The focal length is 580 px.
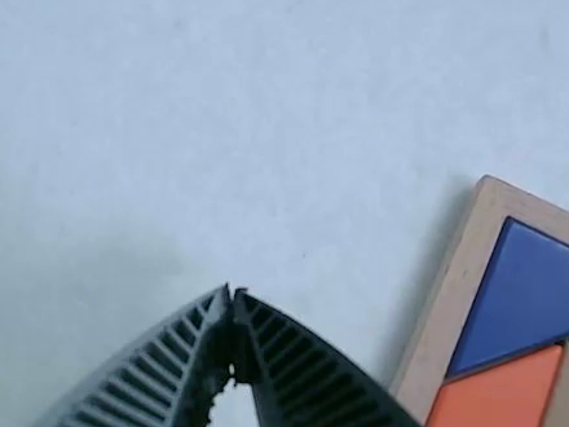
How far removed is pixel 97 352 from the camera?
0.156 meters

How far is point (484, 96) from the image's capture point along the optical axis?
0.186m

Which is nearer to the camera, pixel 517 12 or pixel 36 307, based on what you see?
pixel 36 307

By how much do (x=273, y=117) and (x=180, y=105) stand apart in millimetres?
29

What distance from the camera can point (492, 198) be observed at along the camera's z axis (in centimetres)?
16.8

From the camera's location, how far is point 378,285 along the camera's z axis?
0.166 m

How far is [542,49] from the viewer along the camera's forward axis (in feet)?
0.632

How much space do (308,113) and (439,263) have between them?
0.195 feet

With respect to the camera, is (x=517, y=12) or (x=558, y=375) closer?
(x=558, y=375)

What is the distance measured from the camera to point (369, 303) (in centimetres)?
16.4

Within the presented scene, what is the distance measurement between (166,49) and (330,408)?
0.132 m

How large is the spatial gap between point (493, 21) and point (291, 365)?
14.7 cm

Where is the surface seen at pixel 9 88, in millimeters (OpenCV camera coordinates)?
(-84, -38, 177)

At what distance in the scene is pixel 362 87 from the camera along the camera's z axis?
0.605 feet

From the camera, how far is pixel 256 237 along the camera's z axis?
16.8cm

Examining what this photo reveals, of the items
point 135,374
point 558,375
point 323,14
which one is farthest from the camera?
point 323,14

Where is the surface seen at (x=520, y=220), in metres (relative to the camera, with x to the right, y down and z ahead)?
(0.066, 0.002, 0.166)

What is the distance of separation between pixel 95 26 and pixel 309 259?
101 millimetres

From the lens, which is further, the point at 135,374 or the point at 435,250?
the point at 435,250

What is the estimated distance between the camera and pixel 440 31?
19.2 cm

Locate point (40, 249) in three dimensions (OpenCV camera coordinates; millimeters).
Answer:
(-69, 10, 163)

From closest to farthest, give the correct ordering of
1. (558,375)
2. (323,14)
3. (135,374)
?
(135,374) → (558,375) → (323,14)

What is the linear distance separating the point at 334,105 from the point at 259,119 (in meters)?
0.024
